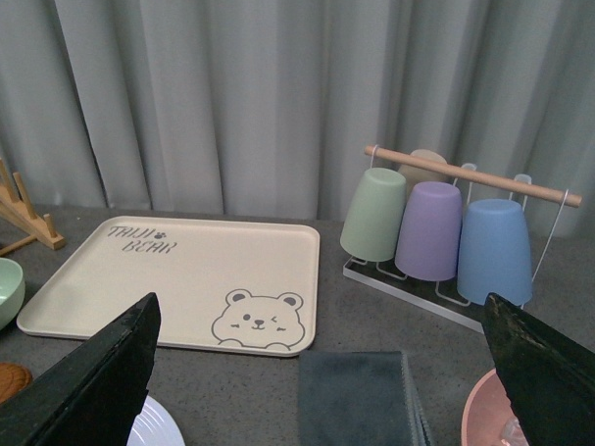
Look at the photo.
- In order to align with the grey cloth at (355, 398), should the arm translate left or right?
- right
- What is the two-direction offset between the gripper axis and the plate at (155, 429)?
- 12.0 centimeters left; 26.5 centimeters down
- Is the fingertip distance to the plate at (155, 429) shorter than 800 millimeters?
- yes
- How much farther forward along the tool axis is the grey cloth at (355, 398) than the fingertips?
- 16.8 centimeters
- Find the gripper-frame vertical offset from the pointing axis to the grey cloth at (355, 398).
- 28.1 centimeters down
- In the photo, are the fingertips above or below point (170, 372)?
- above
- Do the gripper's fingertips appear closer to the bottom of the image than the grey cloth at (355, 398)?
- no
